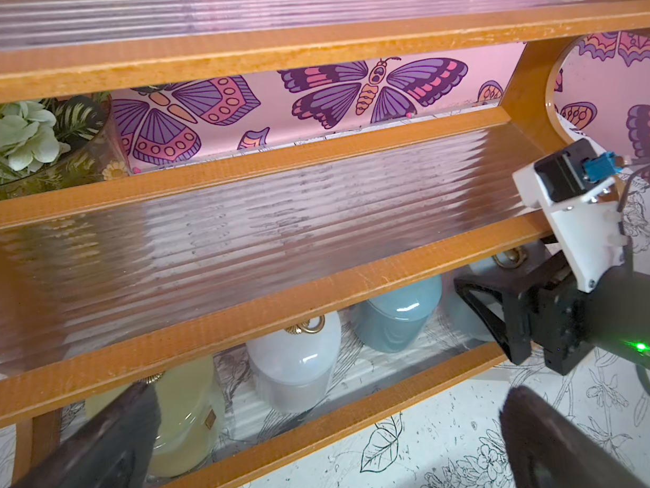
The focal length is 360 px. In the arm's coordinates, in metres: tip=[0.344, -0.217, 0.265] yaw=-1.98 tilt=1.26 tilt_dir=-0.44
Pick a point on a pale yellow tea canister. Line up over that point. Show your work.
Pale yellow tea canister: pixel (184, 419)
Spot straight below the gripper: (311, 486)
Offset right in the picture ≈ -0.080 m
Offset up in the picture ≈ 0.038 m
Picture right, in the arm's axes = (cos(yaw), sin(yaw)) = (cos(-1.98), sin(-1.98)) = (-0.398, -0.917)
Picture up, in the arm's axes = (-sin(yaw), cos(yaw)) = (0.917, -0.398)
Move = offset right * picture right + offset up * picture up = -0.080 * (-0.398, -0.917) + 0.038 * (0.917, -0.398) = (0.067, 0.058) m
Goal = tip + move = (0.344, -0.217) + (0.067, 0.058) = (0.411, -0.159) m
Distance to move = sqrt(0.067^2 + 0.058^2) = 0.089 m
Lined up before moving (within 0.02 m)? 0.089 >= 0.02, so no
